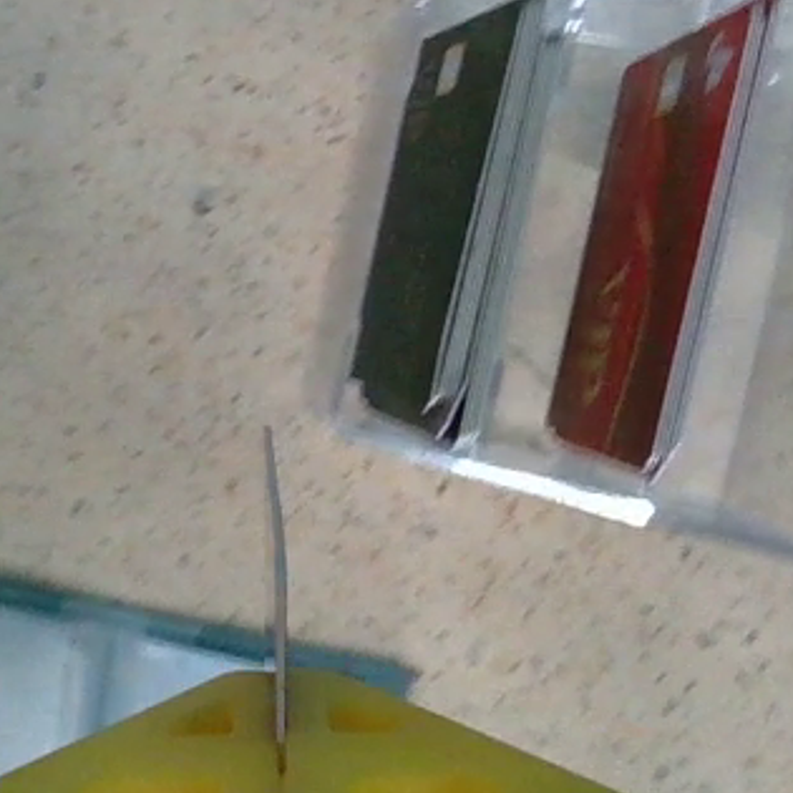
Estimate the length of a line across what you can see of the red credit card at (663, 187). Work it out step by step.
True size ~ 8.8 cm
Edges: (600, 455), (701, 29)
Apparent size = sqrt((701 - 600)**2 + (455 - 29)**2) = 438 px
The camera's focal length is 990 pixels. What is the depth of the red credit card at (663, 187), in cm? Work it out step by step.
Depth = focal length * true size / apparent size = 990 * 8.8 / 438 = 19.9 cm
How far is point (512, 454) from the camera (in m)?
0.249
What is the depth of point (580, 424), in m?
0.211
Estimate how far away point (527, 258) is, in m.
0.249
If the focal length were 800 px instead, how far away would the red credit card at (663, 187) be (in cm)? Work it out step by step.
Depth = focal length * true size / apparent size = 800 * 8.8 / 438 = 16.1 cm
